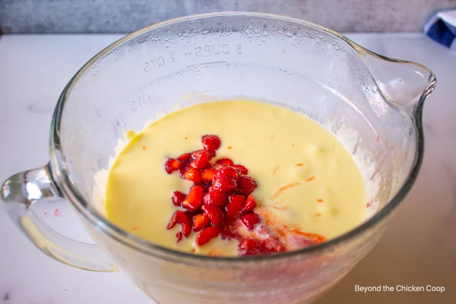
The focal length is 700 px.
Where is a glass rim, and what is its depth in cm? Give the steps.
Pixel: (169, 255)
Edges: (52, 170), (421, 145)
Span in pixels = sqrt((421 - 52)^2 + (170 - 145)^2) = 370 px
Actual span ≈ 20.5 cm
Distance from the camera = focal length * actual span / span in pixels = 700 * 20.5 / 370 = 38.8 cm
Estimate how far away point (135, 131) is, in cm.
53.2
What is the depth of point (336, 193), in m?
0.48
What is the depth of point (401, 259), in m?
0.47
